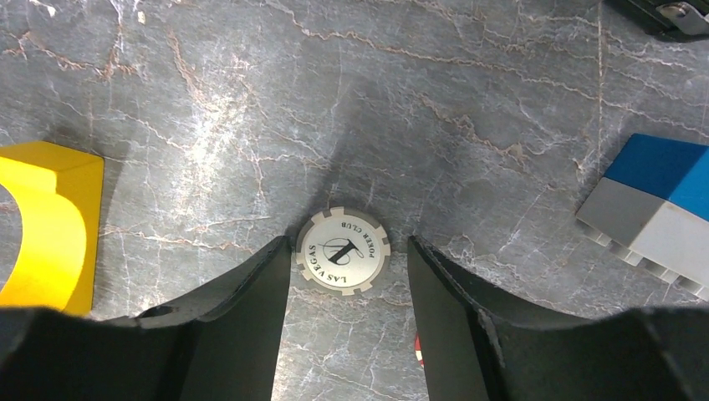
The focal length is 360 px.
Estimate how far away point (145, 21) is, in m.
0.128
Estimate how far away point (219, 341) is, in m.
0.069
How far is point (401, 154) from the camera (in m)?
0.142
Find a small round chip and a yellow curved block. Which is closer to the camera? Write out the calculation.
Small round chip: pixel (343, 248), depth ≈ 15.0 cm
Yellow curved block: pixel (50, 173), depth ≈ 12.0 cm
Depths: 12.0 < 15.0
Answer: yellow curved block
